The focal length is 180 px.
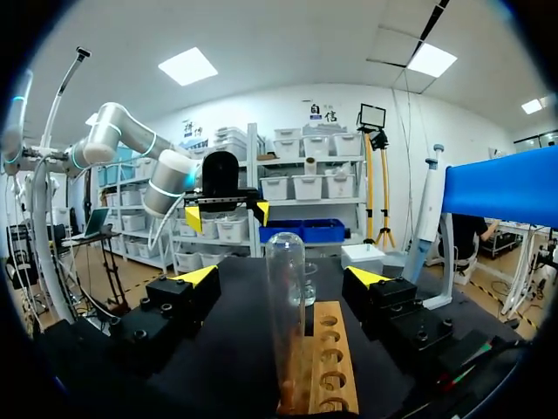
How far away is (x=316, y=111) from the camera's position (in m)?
2.26

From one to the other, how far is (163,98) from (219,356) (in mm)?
3285

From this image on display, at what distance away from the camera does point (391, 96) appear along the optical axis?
6.829 ft

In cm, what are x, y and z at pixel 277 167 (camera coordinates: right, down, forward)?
(-5.9, -43.3, 214.7)

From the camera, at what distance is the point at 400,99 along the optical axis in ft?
6.76

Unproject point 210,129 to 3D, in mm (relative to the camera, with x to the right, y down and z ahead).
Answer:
(-1097, -1129, 2492)

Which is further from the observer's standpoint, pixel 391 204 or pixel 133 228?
pixel 133 228

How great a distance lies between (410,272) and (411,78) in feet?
9.53

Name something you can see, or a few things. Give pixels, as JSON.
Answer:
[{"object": "test tube", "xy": [287, 289]}]

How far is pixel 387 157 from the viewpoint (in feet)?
6.99

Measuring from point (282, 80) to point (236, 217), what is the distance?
77.73 inches

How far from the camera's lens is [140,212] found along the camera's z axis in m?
2.65

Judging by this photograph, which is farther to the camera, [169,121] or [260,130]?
[169,121]

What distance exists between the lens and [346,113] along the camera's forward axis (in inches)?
86.80

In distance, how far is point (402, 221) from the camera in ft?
6.90

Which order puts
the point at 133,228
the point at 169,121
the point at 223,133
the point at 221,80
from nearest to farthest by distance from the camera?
the point at 223,133, the point at 221,80, the point at 133,228, the point at 169,121

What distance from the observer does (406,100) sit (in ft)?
6.70

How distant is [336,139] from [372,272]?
1.56m
